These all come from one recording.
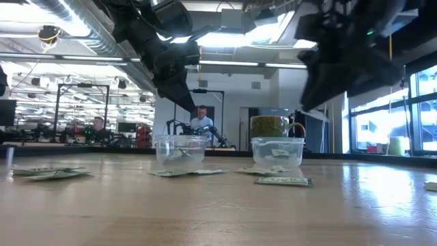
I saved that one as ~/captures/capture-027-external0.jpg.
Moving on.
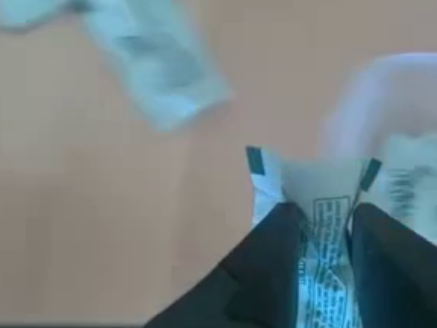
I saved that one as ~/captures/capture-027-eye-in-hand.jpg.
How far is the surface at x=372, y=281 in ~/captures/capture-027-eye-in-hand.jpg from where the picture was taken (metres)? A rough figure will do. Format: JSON {"result_m": 0.08}
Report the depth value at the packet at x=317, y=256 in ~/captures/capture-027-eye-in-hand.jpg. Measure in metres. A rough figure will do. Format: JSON {"result_m": 0.10}
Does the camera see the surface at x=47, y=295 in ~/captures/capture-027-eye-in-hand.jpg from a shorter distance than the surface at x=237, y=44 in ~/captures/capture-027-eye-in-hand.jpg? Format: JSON {"result": true}
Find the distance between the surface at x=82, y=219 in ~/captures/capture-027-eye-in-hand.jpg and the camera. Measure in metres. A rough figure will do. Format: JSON {"result_m": 0.19}
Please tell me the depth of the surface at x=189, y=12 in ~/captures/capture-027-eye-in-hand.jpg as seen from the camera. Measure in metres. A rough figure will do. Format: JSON {"result_m": 0.21}
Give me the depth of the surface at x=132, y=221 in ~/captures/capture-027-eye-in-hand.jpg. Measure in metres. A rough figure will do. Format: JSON {"result_m": 0.19}
